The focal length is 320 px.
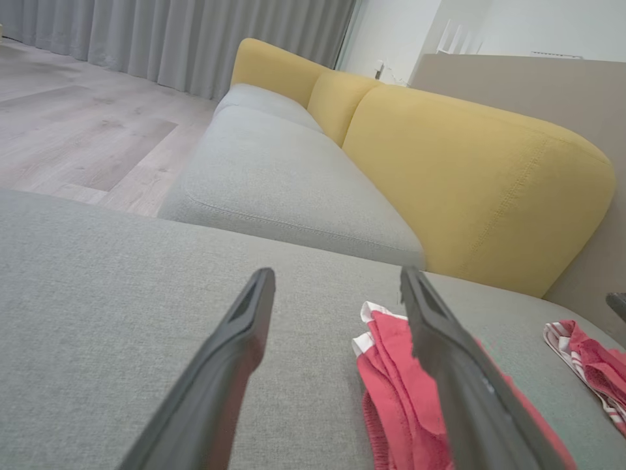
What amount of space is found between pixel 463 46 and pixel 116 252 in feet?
6.641

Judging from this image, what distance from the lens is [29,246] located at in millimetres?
292

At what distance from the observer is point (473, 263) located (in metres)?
0.682

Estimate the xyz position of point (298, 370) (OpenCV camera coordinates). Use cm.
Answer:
(-1.1, 10.7, 24.9)

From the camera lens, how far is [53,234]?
319mm

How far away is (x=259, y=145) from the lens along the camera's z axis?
0.900 meters

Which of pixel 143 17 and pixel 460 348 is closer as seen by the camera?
pixel 460 348

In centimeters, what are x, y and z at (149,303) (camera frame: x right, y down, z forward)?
(-13.5, 5.6, 26.9)

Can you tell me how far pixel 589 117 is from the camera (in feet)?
2.557

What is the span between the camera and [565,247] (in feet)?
2.227

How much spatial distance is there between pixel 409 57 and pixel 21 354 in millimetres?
2121

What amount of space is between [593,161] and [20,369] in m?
0.887

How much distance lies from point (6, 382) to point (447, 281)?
0.514 meters

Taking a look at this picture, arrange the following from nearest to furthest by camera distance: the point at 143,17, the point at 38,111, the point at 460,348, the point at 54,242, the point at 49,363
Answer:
the point at 460,348
the point at 49,363
the point at 54,242
the point at 38,111
the point at 143,17

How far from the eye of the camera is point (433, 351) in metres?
0.077

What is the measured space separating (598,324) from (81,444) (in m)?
0.913

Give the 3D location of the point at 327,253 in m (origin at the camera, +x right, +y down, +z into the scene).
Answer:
(0.022, 0.028, 0.471)

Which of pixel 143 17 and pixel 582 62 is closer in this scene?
pixel 582 62

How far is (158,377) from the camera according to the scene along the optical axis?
21.3 cm

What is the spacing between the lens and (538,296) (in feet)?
2.470

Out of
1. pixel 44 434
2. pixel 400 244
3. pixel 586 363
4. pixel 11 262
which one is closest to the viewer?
pixel 44 434

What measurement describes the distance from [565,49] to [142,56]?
3.455m

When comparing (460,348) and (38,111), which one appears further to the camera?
(38,111)
